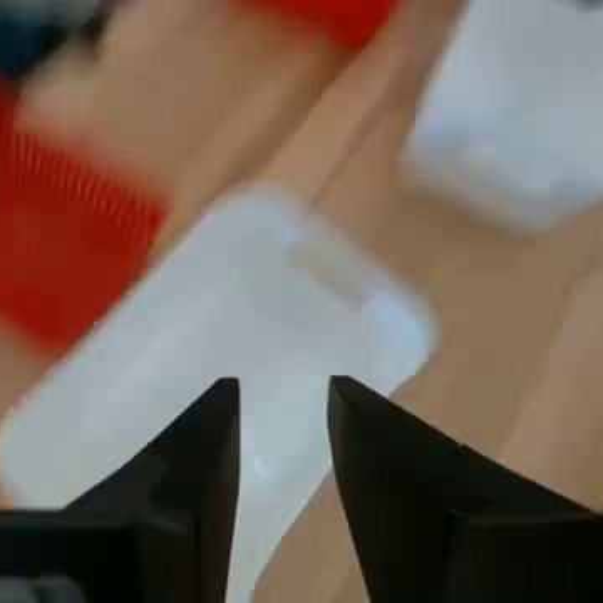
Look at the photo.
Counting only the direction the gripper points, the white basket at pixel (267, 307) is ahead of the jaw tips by 0.239 meters.
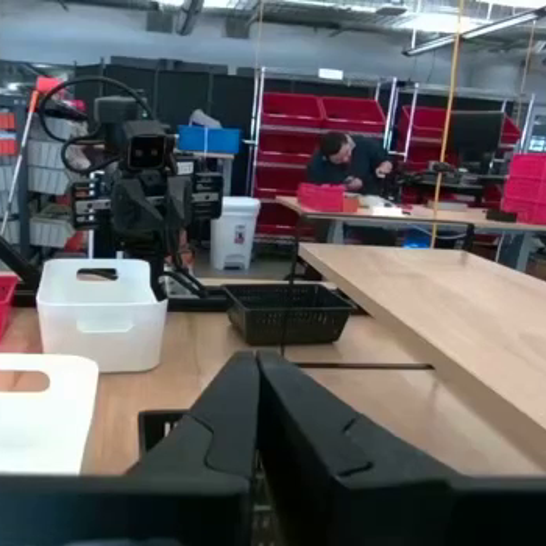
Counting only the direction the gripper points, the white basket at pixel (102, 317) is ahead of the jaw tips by 0.374 meters.
